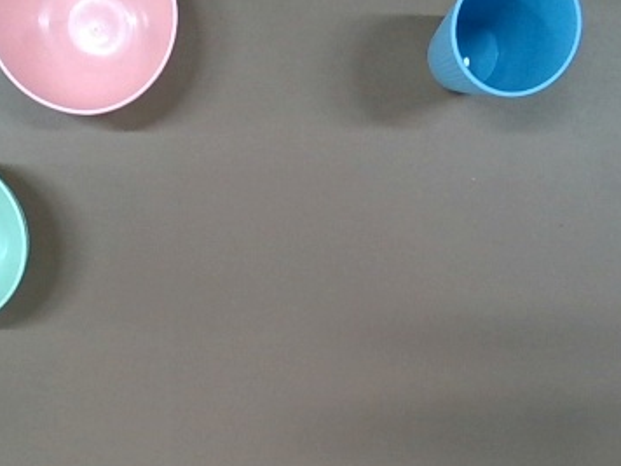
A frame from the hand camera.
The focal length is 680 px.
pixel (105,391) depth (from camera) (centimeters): 55.4
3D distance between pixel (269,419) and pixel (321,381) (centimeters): 5.6
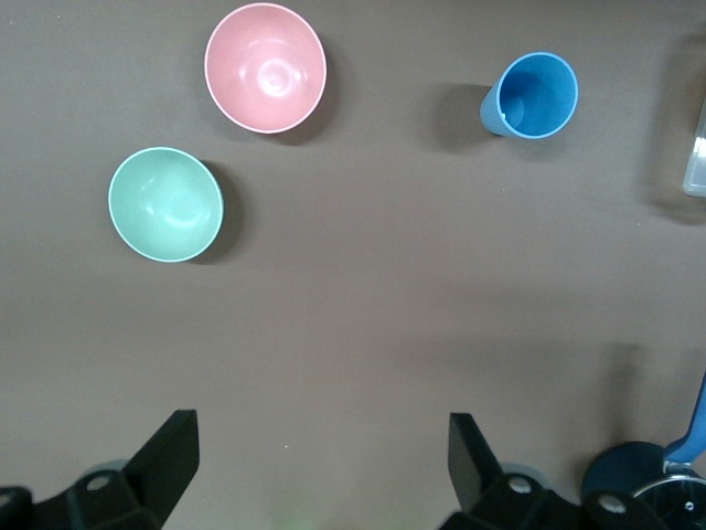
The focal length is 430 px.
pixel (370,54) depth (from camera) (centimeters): 51.6
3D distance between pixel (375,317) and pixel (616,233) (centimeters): 33.9
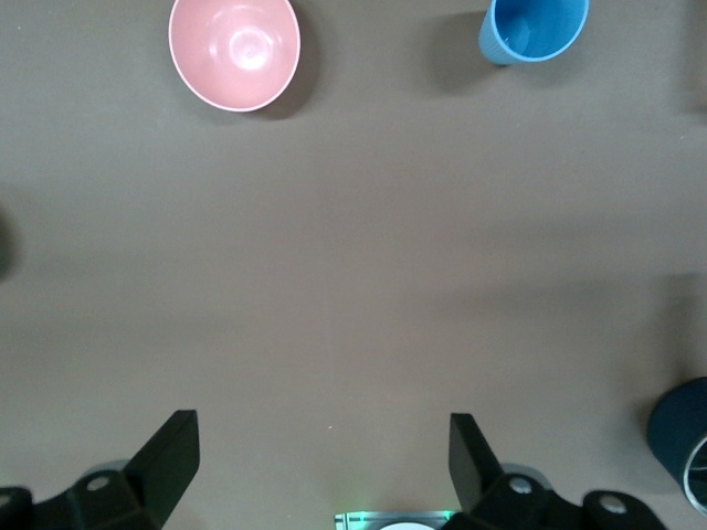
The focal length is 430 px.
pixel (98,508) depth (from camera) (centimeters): 9.6
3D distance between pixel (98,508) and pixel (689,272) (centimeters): 65.2
